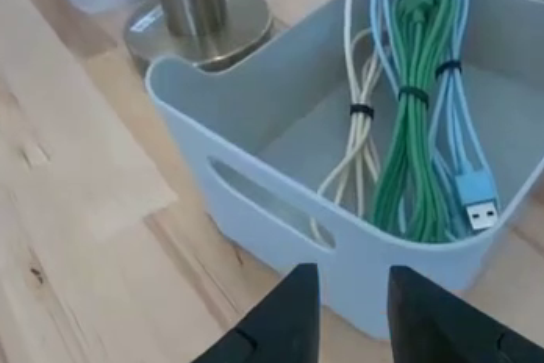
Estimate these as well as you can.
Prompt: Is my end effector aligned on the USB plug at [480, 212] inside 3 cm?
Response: no

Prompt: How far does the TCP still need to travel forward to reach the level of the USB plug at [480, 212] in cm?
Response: 10.1 cm

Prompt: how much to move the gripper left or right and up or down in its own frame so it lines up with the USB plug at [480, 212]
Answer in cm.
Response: 6.2 cm to the right, 2.5 cm down

